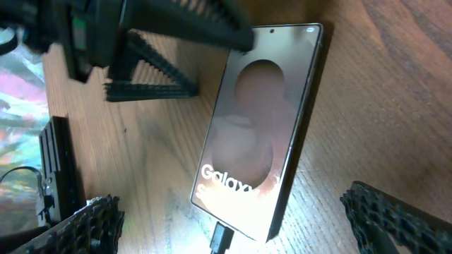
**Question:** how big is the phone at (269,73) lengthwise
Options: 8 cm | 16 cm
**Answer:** 16 cm

